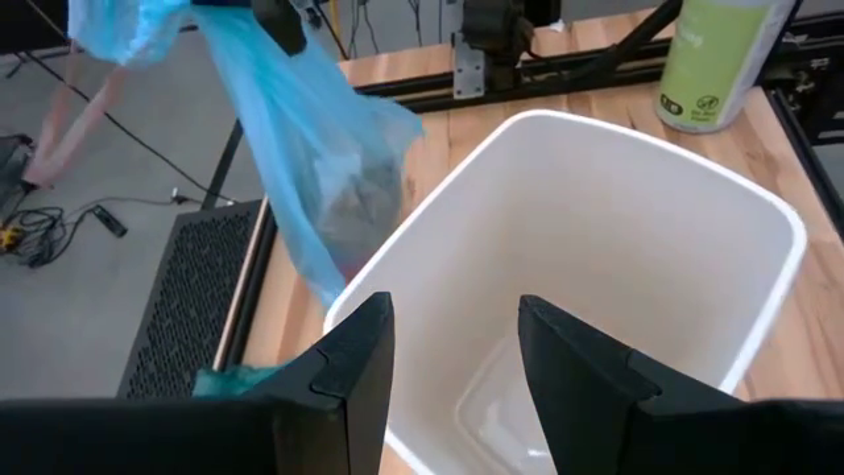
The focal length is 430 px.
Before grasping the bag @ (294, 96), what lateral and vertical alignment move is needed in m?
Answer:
0.13 metres left, 0.05 metres up.
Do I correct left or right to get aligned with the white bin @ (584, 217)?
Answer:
Right.
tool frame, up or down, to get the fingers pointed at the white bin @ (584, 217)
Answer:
Down.
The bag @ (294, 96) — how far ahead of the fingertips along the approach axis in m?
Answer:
About 0.32 metres.
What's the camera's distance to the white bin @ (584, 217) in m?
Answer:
About 0.34 metres.
